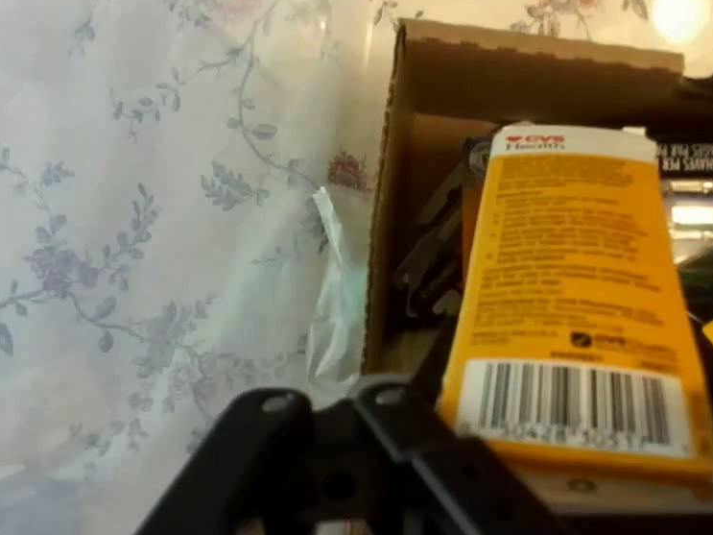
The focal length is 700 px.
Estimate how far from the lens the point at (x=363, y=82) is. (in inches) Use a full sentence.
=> From the lens, the point at (x=363, y=82) is about 13.0 in away.
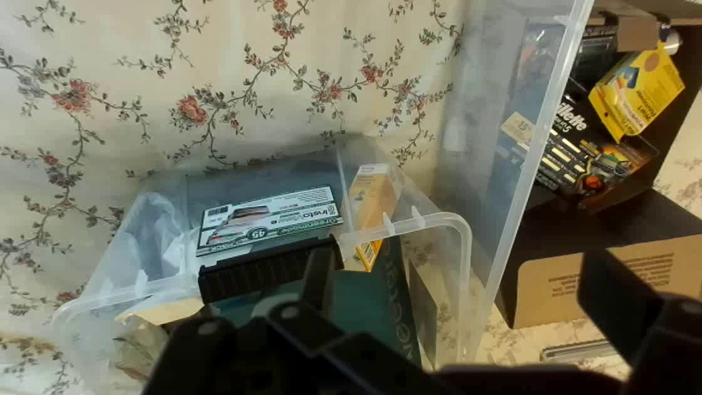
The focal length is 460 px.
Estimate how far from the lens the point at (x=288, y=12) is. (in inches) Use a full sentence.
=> From the lens, the point at (x=288, y=12) is about 20.9 in away.
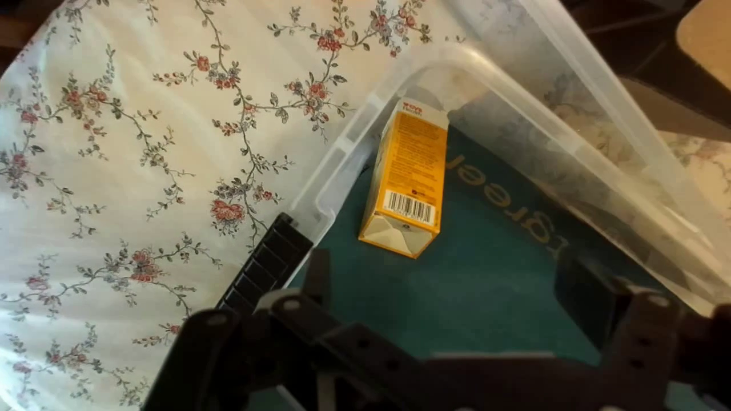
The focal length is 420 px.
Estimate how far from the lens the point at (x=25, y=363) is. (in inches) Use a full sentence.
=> From the lens, the point at (x=25, y=363) is about 20.9 in away.
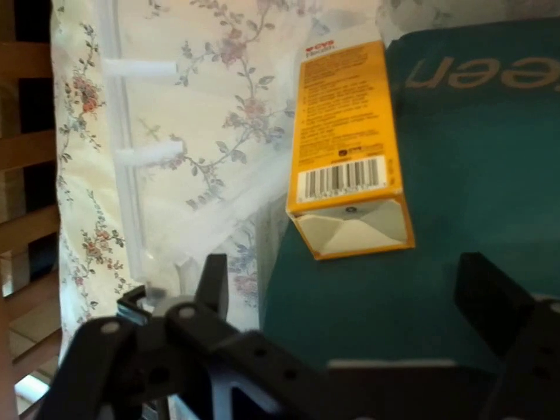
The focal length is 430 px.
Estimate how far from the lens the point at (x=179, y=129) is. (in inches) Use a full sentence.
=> From the lens, the point at (x=179, y=129) is about 16.1 in away.
